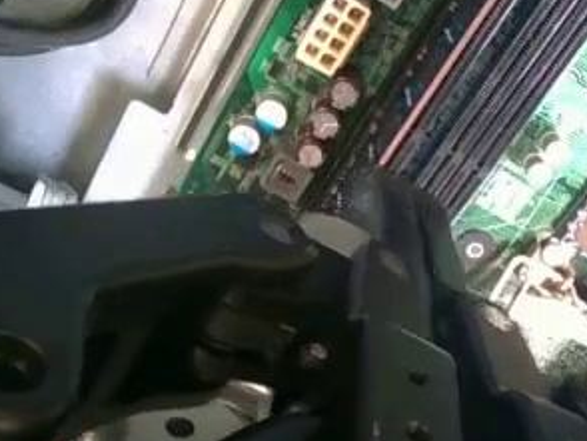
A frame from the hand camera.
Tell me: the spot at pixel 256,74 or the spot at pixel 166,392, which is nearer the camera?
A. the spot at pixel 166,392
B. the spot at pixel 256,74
A

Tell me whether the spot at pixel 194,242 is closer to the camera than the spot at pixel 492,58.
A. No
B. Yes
B

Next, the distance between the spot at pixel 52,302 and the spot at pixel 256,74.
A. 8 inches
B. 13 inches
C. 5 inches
C

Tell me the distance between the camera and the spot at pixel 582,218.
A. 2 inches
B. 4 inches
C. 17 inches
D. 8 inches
D

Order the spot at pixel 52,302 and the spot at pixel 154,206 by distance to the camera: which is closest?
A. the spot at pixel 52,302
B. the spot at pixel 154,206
A

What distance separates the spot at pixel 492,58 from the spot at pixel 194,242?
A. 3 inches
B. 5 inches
B

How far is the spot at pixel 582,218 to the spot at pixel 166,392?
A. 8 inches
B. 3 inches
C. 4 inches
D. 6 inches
D

